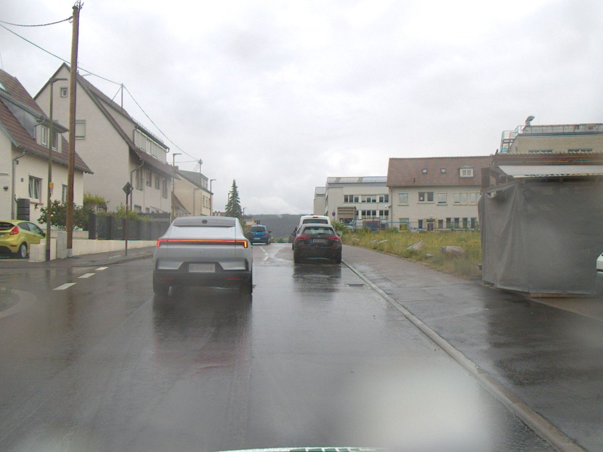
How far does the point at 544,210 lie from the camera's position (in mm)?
10837

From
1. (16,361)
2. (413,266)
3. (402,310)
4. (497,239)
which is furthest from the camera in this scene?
(16,361)

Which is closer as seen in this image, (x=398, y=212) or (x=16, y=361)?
(x=16, y=361)

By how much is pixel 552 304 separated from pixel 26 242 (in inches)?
799

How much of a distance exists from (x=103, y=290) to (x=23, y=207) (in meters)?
17.5

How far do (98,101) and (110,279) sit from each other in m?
35.4

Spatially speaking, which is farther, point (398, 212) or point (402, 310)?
point (398, 212)

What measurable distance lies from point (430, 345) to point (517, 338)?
106 centimetres

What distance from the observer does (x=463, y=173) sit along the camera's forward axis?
78265 millimetres

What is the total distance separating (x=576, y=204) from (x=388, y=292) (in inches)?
164

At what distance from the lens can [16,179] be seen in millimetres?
28047

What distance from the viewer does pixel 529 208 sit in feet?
35.8

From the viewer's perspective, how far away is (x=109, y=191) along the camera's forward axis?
45.6 meters

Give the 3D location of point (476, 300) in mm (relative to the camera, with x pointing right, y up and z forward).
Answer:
(3158, -1276, 10952)

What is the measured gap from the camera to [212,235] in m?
11.4

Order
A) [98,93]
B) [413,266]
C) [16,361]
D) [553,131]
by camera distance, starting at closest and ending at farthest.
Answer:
[413,266], [16,361], [98,93], [553,131]

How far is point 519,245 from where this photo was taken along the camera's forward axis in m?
11.3

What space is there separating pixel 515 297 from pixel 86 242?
19.6 meters

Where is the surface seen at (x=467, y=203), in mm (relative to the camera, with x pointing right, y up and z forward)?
(20992, 2654, 76830)

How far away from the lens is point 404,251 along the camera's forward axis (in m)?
25.0

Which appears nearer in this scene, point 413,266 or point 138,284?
point 138,284

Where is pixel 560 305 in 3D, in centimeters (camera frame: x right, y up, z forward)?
(440, -129, 1030)

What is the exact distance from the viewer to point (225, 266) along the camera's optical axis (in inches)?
444
